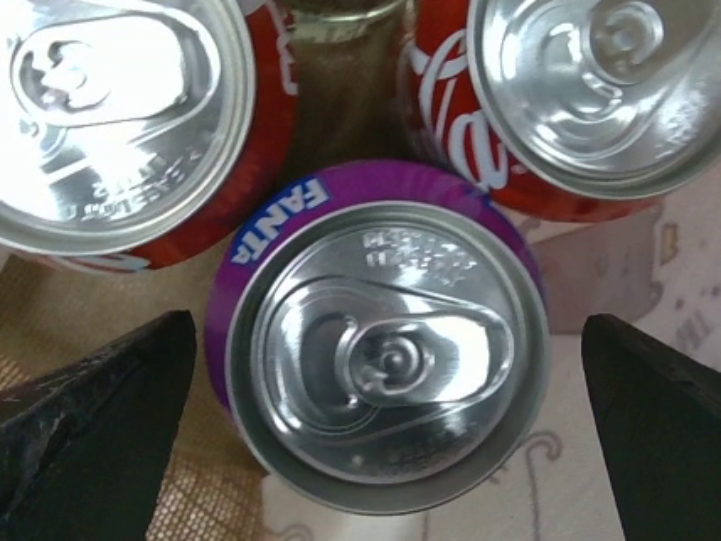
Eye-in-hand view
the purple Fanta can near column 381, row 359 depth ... 10.9cm
